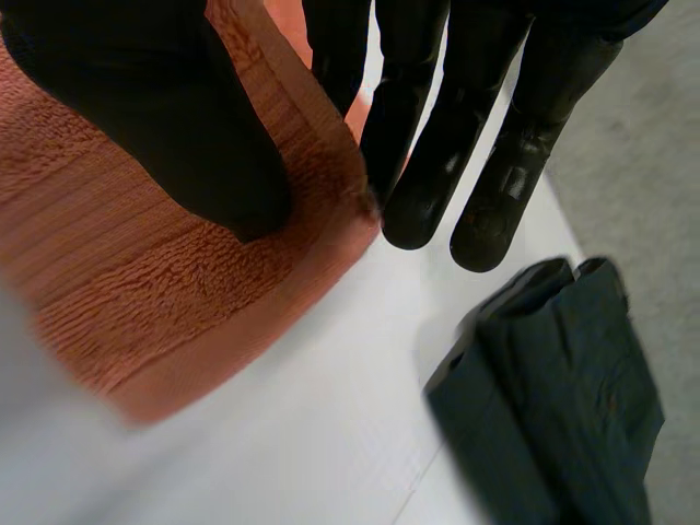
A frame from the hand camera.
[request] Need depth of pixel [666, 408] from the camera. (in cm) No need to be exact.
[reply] 66 cm
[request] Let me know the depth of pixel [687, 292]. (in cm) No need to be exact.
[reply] 59 cm
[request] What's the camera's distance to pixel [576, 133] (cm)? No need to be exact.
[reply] 60 cm
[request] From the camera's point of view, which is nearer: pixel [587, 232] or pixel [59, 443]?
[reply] Pixel [59, 443]
